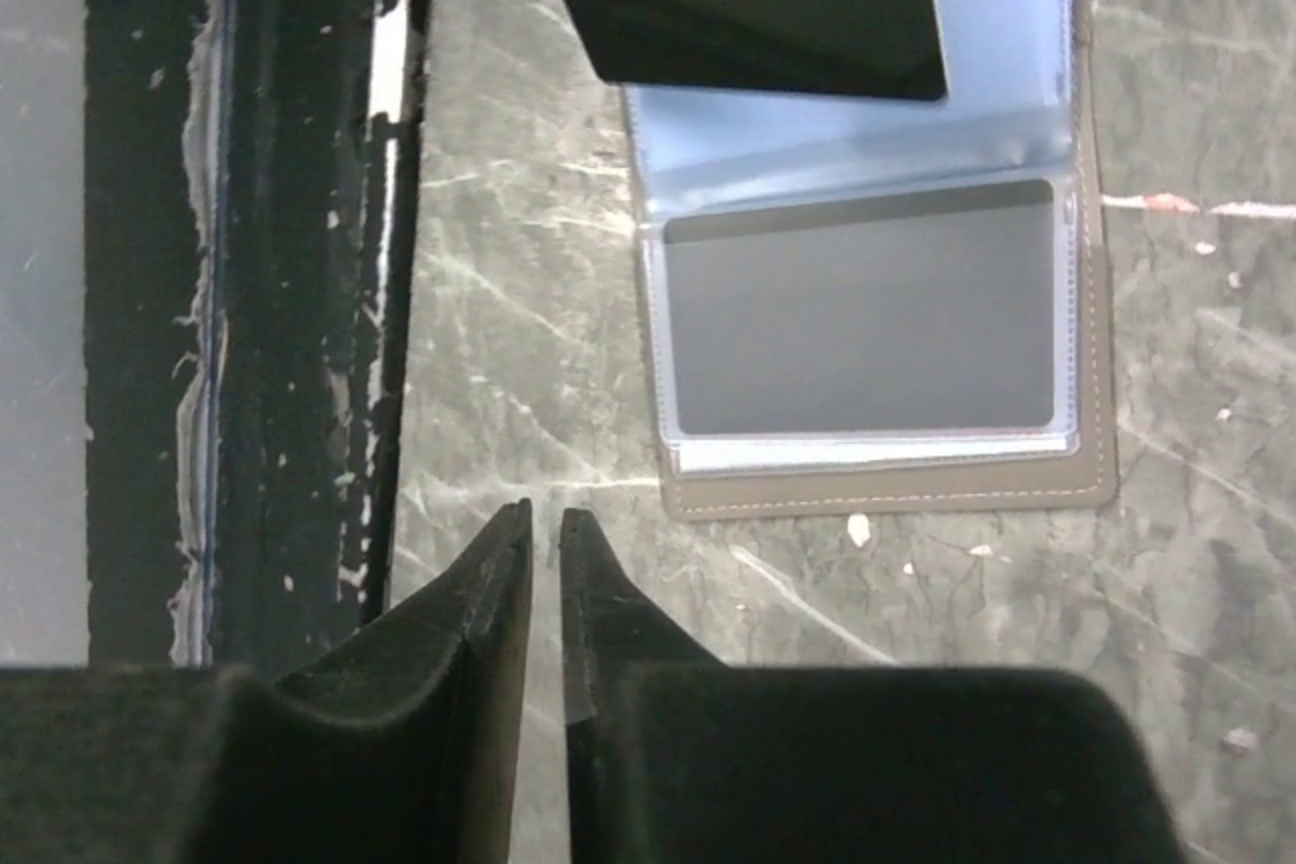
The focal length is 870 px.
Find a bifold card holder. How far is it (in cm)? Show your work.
Pixel: (875, 265)
Endpoints: (639, 233), (1098, 213)
Span in pixels = √((1098 − 639)² + (233 − 213)²) = 459 px
Actual span ≈ 10.4 cm
Distance from the camera = focal length × actual span / span in pixels = 870 × 10.4 / 459 = 19.7 cm
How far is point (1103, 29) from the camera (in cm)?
18.6
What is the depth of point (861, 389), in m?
0.212
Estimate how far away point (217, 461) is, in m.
0.288
